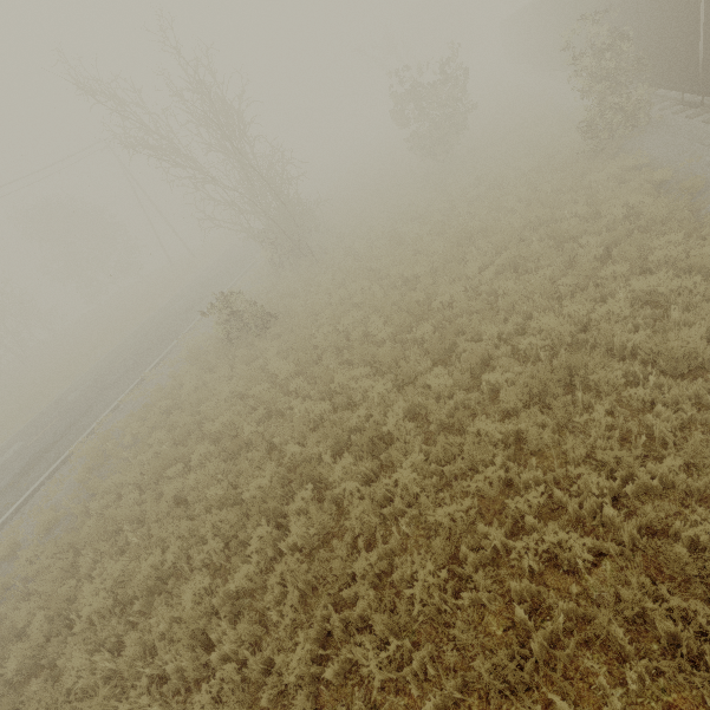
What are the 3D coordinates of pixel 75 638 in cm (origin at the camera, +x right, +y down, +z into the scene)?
(-485, 490, 648)

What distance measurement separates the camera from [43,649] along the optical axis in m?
6.74

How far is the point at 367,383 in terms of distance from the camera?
8479mm

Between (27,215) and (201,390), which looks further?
(27,215)

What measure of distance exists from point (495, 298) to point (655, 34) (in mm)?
10218

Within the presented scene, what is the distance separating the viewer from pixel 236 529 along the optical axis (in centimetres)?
709

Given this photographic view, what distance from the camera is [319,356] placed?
37.4 feet

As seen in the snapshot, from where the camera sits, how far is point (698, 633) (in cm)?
381

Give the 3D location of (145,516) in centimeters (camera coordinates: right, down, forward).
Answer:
(-465, 359, 834)

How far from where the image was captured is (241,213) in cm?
1894

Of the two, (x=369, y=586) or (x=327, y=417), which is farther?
(x=327, y=417)

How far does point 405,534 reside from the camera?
5.90 meters

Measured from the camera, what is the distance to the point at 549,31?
22.6m

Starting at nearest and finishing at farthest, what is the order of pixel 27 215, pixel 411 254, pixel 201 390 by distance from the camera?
pixel 201 390, pixel 411 254, pixel 27 215

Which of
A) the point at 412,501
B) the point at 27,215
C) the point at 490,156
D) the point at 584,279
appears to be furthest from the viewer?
the point at 27,215

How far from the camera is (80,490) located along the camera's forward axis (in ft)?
36.0

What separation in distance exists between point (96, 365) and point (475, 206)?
2109 cm

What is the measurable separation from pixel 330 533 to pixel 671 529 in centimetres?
467

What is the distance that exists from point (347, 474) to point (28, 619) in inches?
259

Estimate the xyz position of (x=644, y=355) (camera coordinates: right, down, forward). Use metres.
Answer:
(4.83, 0.00, 6.41)

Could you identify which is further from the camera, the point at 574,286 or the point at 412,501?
the point at 574,286

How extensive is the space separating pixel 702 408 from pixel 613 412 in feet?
3.46
